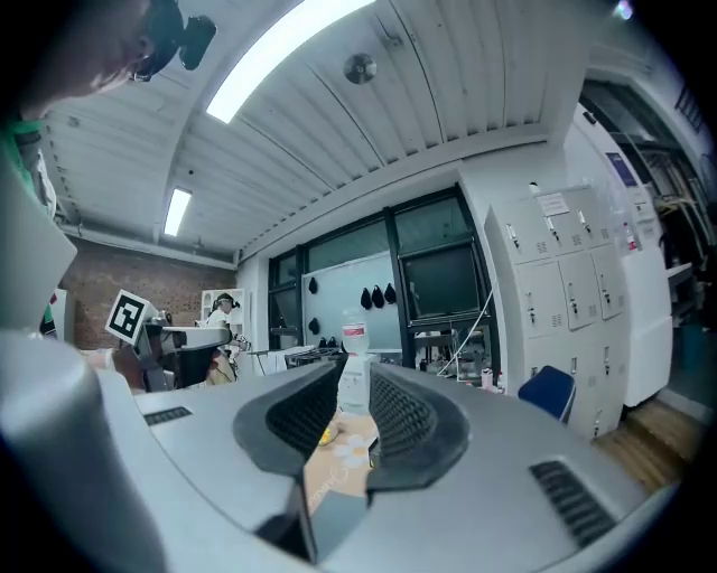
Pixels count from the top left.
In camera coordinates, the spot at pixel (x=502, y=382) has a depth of 105cm.
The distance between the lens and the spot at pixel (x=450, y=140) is 138cm.
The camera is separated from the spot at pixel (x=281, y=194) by 208cm.
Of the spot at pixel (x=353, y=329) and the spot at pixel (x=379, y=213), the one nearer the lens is the spot at pixel (x=353, y=329).
